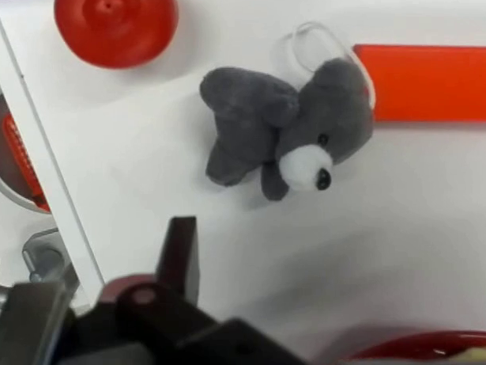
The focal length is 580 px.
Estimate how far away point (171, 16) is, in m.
0.20
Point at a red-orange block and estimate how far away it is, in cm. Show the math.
Position in the image: (479, 84)
Endpoints: (476, 123), (477, 47)
Size in the image = √((477 − 476)² + (123 − 47)²) = 76 px
Actual size ≈ 2.9 cm
Distance from the camera = focal length × actual size / size in the image = 580 × 2.9 / 76 = 22.1 cm
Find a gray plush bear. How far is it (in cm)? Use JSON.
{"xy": [286, 115], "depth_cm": 20.1}
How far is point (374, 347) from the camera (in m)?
0.21
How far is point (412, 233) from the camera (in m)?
0.25
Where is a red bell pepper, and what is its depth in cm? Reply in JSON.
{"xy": [116, 8], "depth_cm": 18.5}
